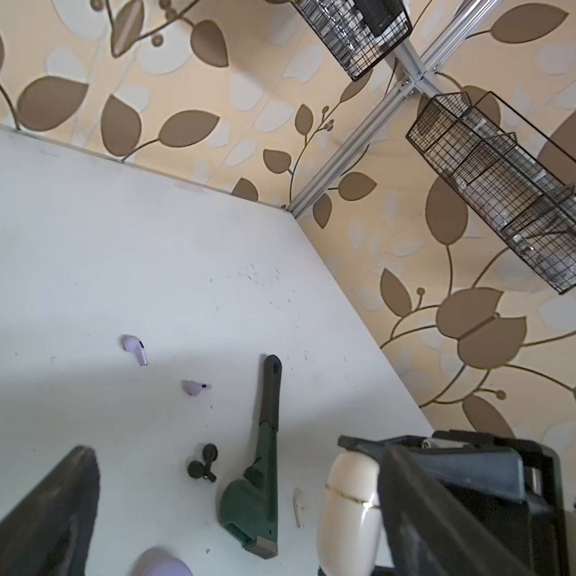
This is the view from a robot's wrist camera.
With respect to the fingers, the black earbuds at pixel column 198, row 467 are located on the left.
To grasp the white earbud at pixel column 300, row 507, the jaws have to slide right.
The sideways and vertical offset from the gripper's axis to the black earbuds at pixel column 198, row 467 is 3.6 cm to the left and 21.8 cm down.
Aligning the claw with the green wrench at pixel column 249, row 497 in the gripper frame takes 1.1 cm to the right and 24.1 cm down.
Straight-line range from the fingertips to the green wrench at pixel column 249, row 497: 28.1 cm.
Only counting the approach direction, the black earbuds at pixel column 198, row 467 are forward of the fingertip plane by 15.6 cm.
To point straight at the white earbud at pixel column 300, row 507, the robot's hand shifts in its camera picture down.
